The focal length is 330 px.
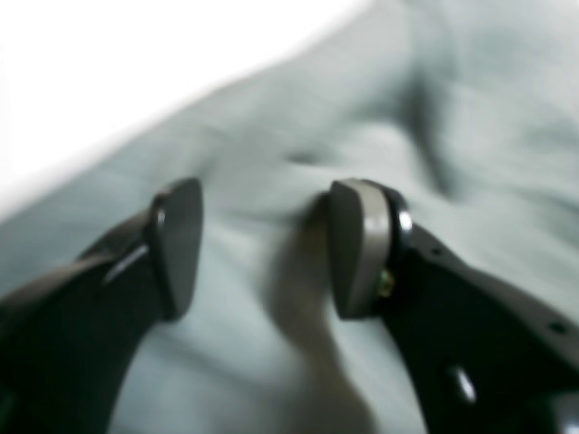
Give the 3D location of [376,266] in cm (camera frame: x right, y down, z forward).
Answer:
(2.2, 1.2, 8.5)

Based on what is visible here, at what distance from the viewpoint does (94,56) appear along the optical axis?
0.408 ft

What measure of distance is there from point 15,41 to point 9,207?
6.2cm

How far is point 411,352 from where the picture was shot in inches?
3.28

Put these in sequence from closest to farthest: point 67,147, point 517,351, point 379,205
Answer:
1. point 517,351
2. point 379,205
3. point 67,147

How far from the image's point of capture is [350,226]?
91mm

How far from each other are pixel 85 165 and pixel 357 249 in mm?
105

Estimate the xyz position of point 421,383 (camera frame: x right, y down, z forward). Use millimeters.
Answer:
(32, 40, 80)

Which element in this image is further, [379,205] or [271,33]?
[271,33]

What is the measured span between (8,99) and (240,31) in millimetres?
95

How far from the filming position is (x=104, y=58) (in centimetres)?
12.5

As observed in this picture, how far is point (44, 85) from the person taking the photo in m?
0.12

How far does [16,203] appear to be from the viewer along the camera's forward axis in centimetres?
11.0

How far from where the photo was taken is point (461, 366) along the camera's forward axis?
69 millimetres

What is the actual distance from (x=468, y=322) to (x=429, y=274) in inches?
0.53

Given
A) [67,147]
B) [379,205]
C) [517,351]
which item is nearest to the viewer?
[517,351]

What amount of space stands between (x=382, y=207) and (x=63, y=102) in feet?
0.40

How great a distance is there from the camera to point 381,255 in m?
0.08

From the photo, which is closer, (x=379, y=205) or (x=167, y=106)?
(x=379, y=205)

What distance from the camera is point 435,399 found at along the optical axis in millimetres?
76

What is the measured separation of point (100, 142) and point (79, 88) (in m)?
0.02

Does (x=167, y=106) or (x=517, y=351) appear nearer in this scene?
(x=517, y=351)

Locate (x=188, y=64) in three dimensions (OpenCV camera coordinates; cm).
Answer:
(-4.3, -6.4, 13.6)
